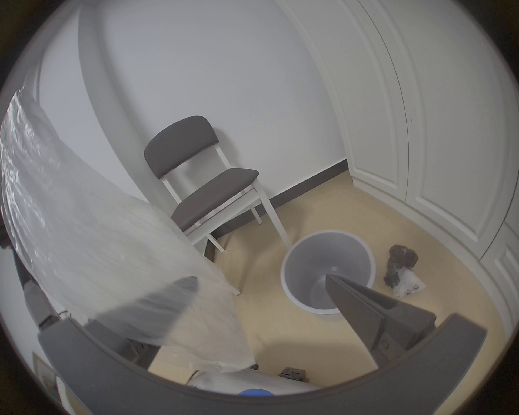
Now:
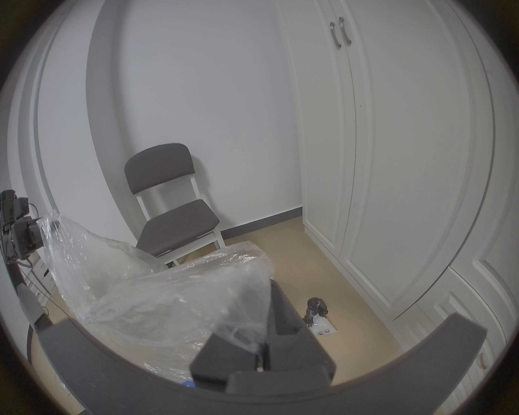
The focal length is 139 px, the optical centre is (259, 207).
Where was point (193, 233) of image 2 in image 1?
[230, 190]
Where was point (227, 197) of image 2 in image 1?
[260, 164]
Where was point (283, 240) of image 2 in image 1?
[332, 199]
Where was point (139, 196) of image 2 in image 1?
[165, 180]
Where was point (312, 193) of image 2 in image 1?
[355, 131]
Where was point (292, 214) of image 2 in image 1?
[335, 170]
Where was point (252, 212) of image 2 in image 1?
[291, 176]
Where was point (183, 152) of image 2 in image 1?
[202, 123]
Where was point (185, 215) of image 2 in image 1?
[218, 182]
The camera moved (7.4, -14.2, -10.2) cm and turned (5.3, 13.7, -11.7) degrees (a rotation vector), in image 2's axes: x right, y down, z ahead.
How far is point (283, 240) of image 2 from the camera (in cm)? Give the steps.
Same point in image 1: (332, 199)
Lens distortion: too large to triangulate
Depth by eye ~ 100.9 cm
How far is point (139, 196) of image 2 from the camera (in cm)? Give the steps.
Same point in image 1: (165, 180)
Lens distortion: too large to triangulate
Depth by eye ~ 63.5 cm
